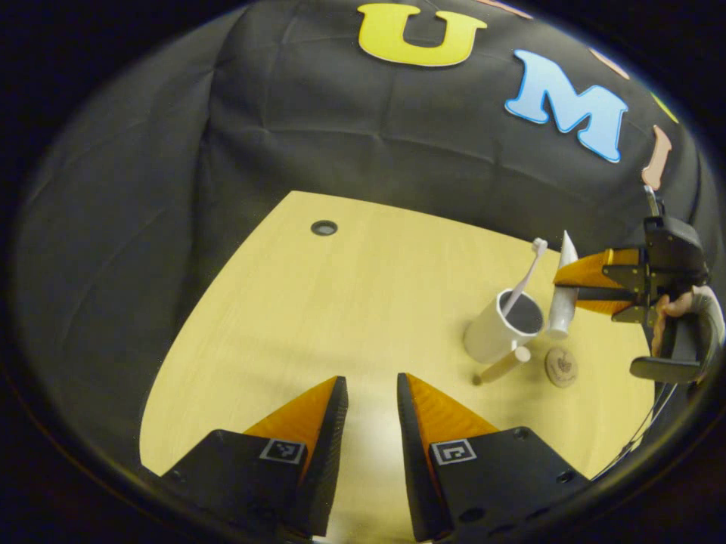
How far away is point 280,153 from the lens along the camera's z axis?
574 mm

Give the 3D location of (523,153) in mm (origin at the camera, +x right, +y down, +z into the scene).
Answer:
(429, -367, 471)

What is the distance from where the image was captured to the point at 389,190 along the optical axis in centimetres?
62.2

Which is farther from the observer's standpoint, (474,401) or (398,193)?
(398,193)

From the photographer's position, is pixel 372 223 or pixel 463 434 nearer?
pixel 463 434

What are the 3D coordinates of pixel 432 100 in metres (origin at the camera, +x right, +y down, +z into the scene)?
(0.166, -0.475, 0.429)

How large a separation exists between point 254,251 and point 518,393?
571mm

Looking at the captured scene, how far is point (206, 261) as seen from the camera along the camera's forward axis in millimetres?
781

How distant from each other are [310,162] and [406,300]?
0.486 meters

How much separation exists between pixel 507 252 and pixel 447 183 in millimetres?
270

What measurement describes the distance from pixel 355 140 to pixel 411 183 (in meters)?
0.198

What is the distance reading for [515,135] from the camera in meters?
0.443

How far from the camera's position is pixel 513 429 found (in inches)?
2.49

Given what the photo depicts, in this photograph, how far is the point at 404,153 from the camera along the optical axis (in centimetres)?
54.4

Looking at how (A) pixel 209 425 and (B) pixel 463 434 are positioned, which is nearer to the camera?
(B) pixel 463 434

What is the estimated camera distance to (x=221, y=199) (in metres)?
0.693

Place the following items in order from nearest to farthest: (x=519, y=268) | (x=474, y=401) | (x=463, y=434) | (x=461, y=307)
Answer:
(x=463, y=434)
(x=474, y=401)
(x=461, y=307)
(x=519, y=268)

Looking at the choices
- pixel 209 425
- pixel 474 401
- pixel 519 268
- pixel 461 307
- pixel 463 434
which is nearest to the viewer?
pixel 463 434

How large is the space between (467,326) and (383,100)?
0.605 meters

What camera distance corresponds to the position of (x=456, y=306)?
1.377ft

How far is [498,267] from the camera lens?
528mm

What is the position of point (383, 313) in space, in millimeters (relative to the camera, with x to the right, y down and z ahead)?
(34, 77, 390)

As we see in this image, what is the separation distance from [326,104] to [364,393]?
696mm
